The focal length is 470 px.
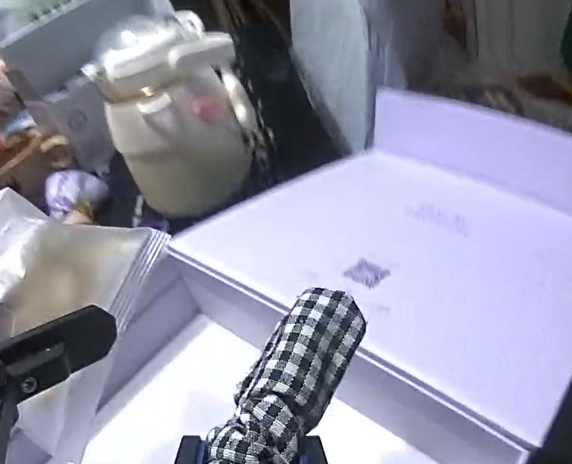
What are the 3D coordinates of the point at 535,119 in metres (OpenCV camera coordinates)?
(0.897, -0.445, 1.494)

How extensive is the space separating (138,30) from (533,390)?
1.101ft

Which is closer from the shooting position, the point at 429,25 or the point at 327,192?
the point at 327,192

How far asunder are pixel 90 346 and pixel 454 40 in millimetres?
2116

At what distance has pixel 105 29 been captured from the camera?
53.6 centimetres

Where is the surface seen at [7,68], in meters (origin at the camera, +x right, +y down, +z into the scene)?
(-0.310, -0.206, 0.450)

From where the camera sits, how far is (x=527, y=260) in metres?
0.243

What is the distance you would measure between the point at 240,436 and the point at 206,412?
151 mm

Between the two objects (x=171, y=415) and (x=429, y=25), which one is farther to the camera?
(x=429, y=25)

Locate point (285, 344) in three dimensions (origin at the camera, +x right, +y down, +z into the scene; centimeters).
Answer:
(0.0, 3.0, 12.1)

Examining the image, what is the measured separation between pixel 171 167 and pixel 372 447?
0.245m

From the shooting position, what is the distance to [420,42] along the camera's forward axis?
1.178 ft

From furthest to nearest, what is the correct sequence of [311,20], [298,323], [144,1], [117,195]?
[311,20] → [144,1] → [117,195] → [298,323]

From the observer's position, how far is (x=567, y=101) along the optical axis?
164.2 centimetres

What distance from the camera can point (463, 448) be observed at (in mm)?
171

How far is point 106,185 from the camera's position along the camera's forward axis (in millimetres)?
459

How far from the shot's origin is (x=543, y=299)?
0.212m

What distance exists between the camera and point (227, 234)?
0.911 feet

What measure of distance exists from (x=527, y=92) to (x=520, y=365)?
6.093 ft

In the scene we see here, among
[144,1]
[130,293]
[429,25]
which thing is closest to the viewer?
[130,293]

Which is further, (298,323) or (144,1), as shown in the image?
(144,1)

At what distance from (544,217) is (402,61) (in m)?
0.164

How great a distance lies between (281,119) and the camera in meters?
0.501
